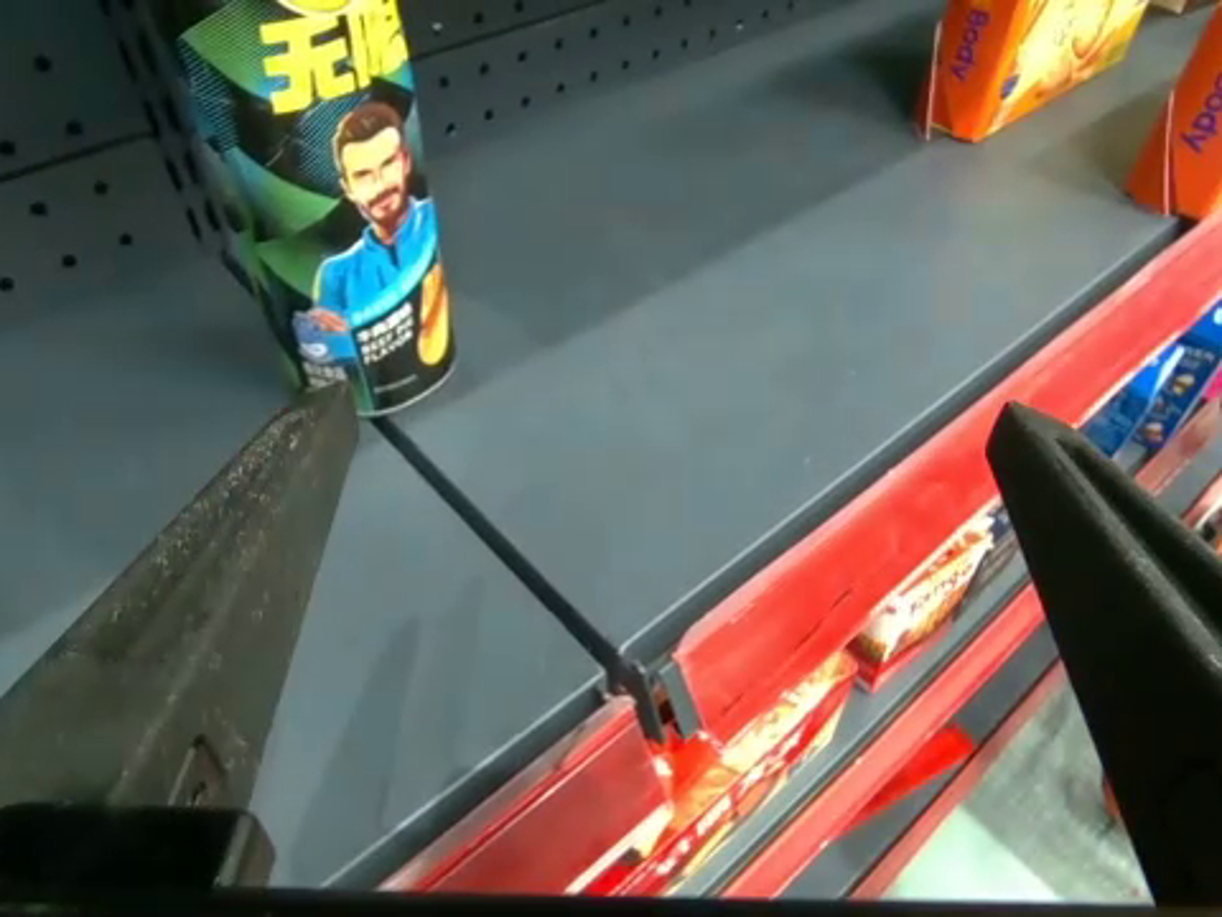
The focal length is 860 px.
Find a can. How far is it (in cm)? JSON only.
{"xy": [296, 75], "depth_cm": 22.5}
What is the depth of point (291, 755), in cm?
22.8
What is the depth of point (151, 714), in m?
0.075
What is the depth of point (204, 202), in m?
0.377
